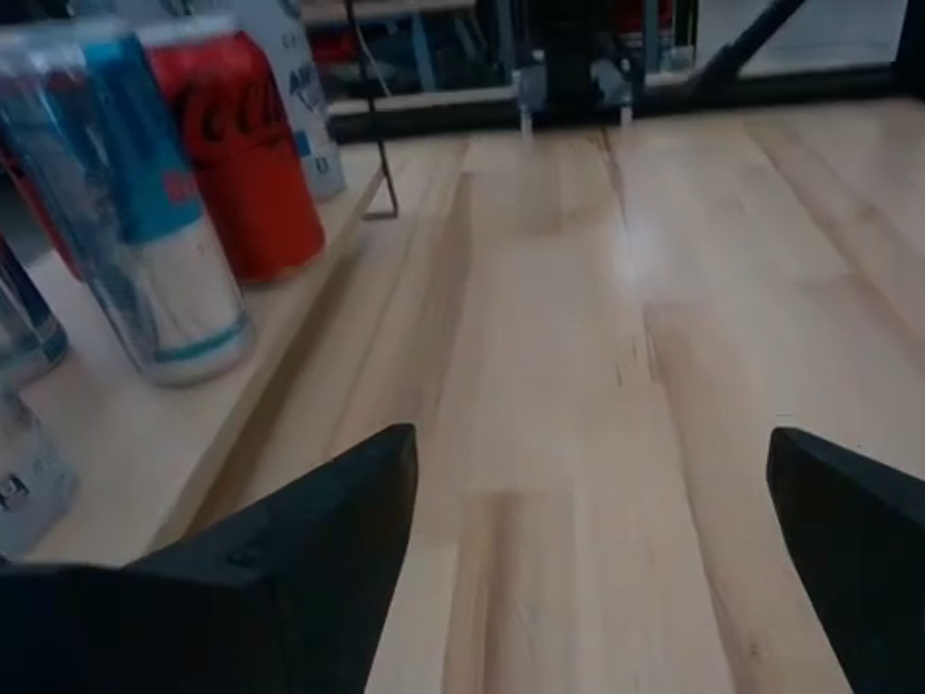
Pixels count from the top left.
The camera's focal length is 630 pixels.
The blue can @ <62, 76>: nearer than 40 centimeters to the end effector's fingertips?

yes

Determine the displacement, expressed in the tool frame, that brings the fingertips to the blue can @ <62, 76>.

left 17.0 centimeters, up 7.2 centimeters, forward 12.2 centimeters

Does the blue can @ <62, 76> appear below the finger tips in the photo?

no

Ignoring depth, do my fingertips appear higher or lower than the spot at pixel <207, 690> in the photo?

higher

